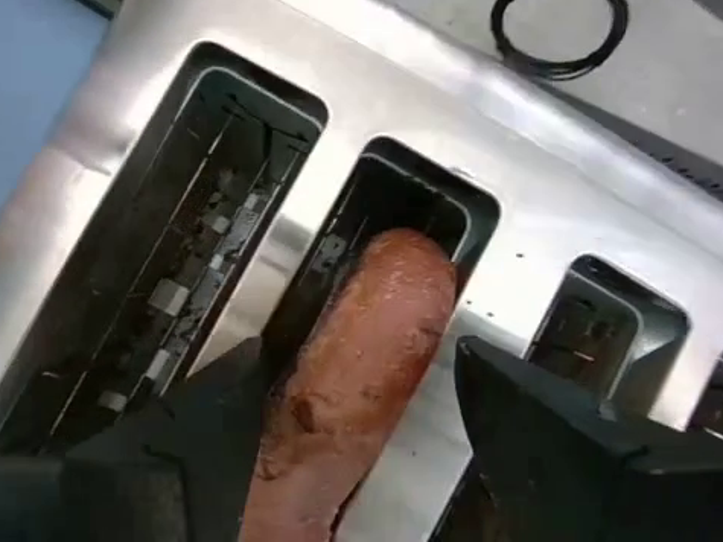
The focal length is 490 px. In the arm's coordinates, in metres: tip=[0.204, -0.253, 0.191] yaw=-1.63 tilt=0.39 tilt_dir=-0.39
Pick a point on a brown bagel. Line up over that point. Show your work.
Brown bagel: at (370, 344)
Going straight down, the gripper lands at: (358, 350)
Error right in the picture ≈ 0.003 m
Error up in the picture ≈ 0.002 m
Picture right, in the arm's axes = (cos(yaw), sin(yaw)) = (cos(-1.63), sin(-1.63)) = (-0.059, -0.998)
Picture up, in the arm's axes = (-sin(yaw), cos(yaw)) = (0.998, -0.059)
Move = error right × picture right + error up × picture up = 0.003 × (-0.059, -0.998) + 0.002 × (0.998, -0.059) = (0.002, -0.003) m
Goal = tip + move = (0.204, -0.253) + (0.002, -0.003) = (0.206, -0.256) m
Distance to move = √(0.002² + (-0.003)²) = 0.004 m
Lined up already (within 0.02 m)? 0.004 < 0.02, so yes
